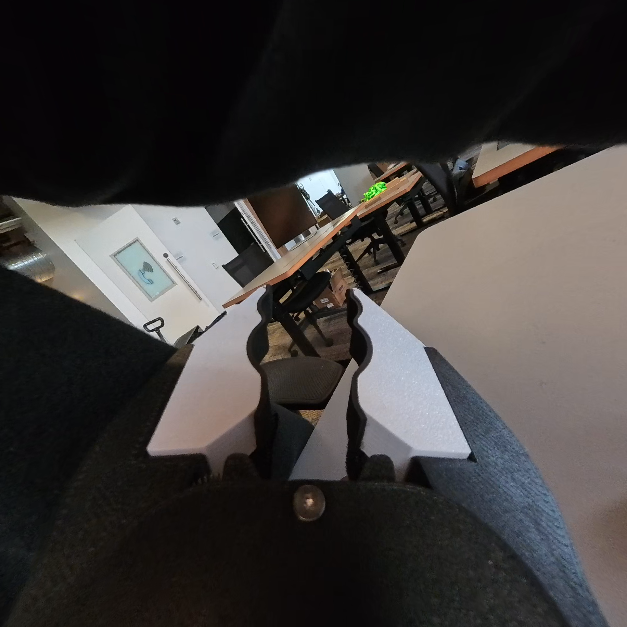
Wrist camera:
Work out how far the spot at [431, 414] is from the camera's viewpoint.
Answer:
7.2 cm
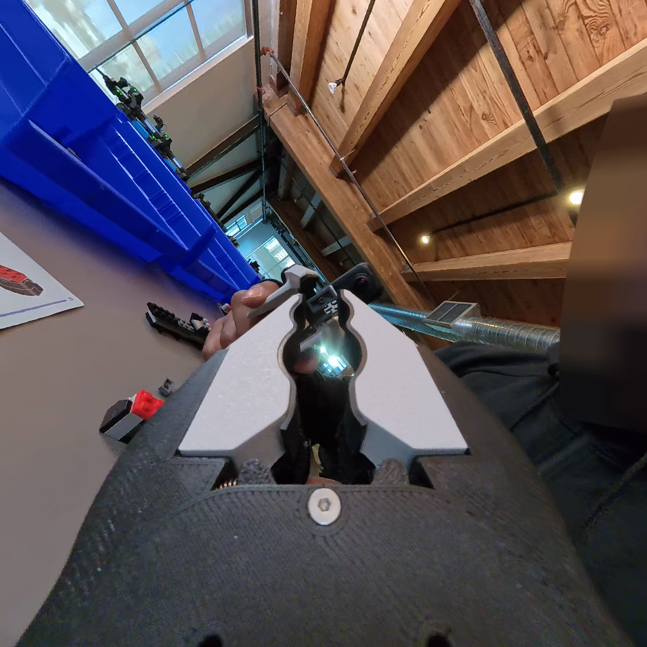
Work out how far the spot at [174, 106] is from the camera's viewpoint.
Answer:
362.9 cm
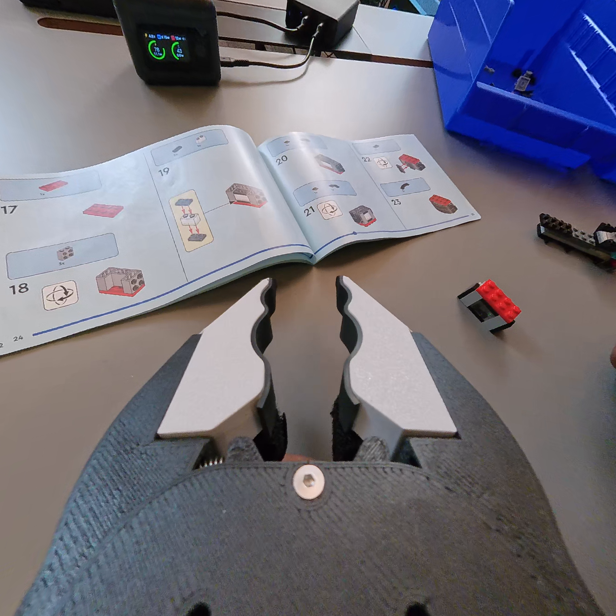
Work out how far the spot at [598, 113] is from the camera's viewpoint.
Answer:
32.0 cm
